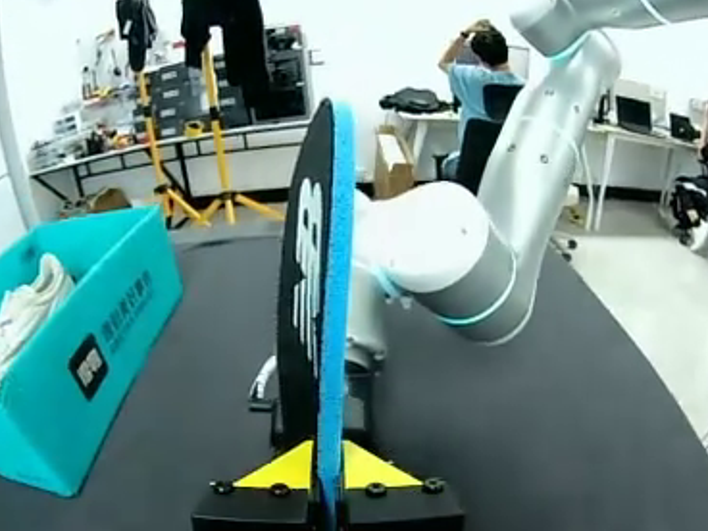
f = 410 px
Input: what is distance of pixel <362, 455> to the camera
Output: about 3.9 in
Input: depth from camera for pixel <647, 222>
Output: about 110.1 in
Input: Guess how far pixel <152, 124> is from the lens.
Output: about 93.3 in
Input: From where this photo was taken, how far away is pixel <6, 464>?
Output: about 10.6 in
